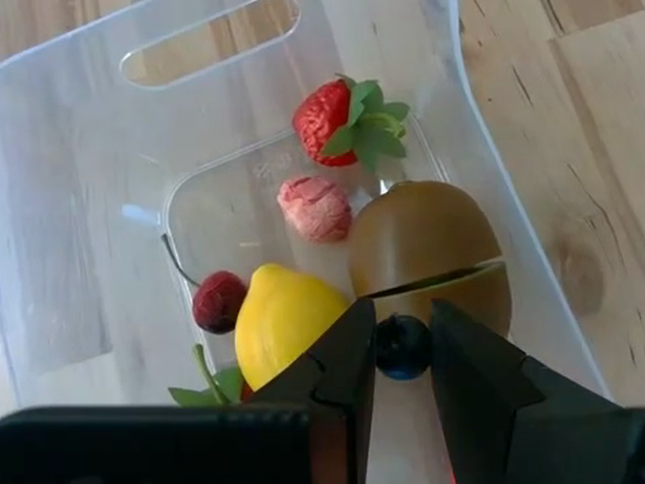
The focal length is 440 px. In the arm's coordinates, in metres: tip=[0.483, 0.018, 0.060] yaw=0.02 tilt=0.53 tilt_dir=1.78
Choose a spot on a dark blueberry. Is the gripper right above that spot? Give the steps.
Dark blueberry: pixel (403, 340)
Spot straight below the gripper: (410, 322)
Offset right in the image ≈ -0.001 m
Offset up in the image ≈ -0.004 m
Image right, in the arm's axes = (cos(yaw), sin(yaw)) = (cos(0.02), sin(0.02)) = (1.000, 0.020)
Image up, in the arm's axes = (-sin(yaw), cos(yaw)) = (-0.020, 1.000)
Move = offset right * image right + offset up * image up = -0.001 * (1.000, 0.020) + (-0.004) * (-0.020, 1.000) = (-0.001, -0.004) m
Target = tip + move = (0.483, 0.018) + (-0.001, -0.004) = (0.482, 0.014) m
Distance to move = sqrt((-0.001)^2 + (-0.004)^2) = 0.004 m
Lined up (within 0.02 m)? 0.004 < 0.02, so yes
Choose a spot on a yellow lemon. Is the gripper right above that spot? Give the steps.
Yellow lemon: pixel (293, 307)
Spot straight below the gripper: (410, 322)
Offset right in the image ≈ -0.037 m
Offset up in the image ≈ 0.005 m
Image right, in the arm's axes = (cos(yaw), sin(yaw)) = (cos(0.02), sin(0.02)) = (1.000, 0.020)
Image up, in the arm's axes = (-sin(yaw), cos(yaw)) = (-0.020, 1.000)
Move = offset right * image right + offset up * image up = -0.037 * (1.000, 0.020) + 0.005 * (-0.020, 1.000) = (-0.037, 0.004) m
Target = tip + move = (0.483, 0.018) + (-0.037, 0.004) = (0.446, 0.022) m
Distance to move = sqrt((-0.037)^2 + 0.004^2) = 0.037 m
Lined up (within 0.02 m)? 0.037 >= 0.02, so no
